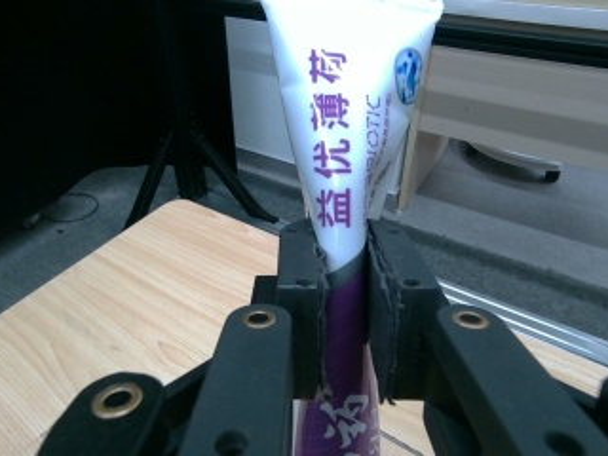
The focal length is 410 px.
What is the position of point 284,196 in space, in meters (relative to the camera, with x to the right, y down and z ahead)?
(-0.079, -0.124, 1.642)

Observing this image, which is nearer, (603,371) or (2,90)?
(603,371)

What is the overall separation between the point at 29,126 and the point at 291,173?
92.0 centimetres

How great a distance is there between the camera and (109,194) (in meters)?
1.664

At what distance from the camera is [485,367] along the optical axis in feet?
0.191

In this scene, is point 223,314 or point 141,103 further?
point 141,103

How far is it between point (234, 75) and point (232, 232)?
4.171ft

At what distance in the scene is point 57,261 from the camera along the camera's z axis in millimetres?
1370

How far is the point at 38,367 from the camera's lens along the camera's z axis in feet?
1.177

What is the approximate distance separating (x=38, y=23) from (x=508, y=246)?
162.1cm

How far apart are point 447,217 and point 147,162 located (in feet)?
4.051

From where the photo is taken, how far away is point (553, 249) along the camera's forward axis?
136.2 cm

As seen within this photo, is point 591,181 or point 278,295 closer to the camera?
point 278,295

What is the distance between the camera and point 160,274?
0.448m

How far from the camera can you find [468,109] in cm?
122.7

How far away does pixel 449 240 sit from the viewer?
141.1cm

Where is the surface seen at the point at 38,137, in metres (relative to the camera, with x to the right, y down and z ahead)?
(-0.868, -0.296, 1.341)

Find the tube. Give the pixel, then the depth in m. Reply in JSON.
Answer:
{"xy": [348, 122], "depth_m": 0.087}
